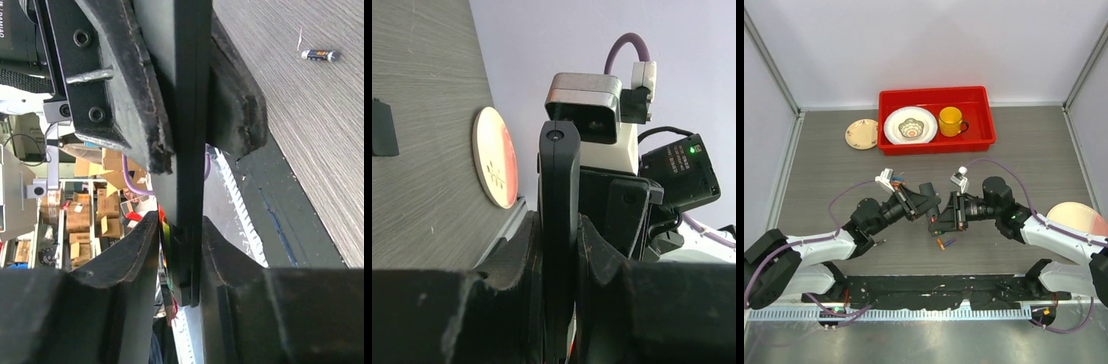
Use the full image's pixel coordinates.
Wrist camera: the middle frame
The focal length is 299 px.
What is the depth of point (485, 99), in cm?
62.6
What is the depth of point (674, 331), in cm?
3.0
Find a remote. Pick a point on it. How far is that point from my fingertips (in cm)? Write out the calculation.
Where the fingertips would meet: at (559, 220), depth: about 14.9 cm
Remote: at (557, 174), depth: about 8.8 cm
Ahead = object depth - fingertip depth = 8.8 - 14.9 = -6.1 cm
Right of the fingertips: about 0.1 cm
Down from the fingertips: about -2.1 cm
Total distance = sqrt(ahead^2 + right^2 + down^2) = sqrt((-6.1)^2 + 0.1^2 + (-2.1)^2) = 6.5 cm
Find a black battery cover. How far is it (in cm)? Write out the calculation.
Pixel: (379, 126)
Opposite edges: (373, 98), (384, 156)
Span in the image = sqrt((384 - 373)^2 + (156 - 98)^2) = 59 px
Real span: about 5.9 cm
Depth = focal length * real span / span in the image = 299 * 5.9 / 59 = 29.9 cm
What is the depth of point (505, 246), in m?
0.097
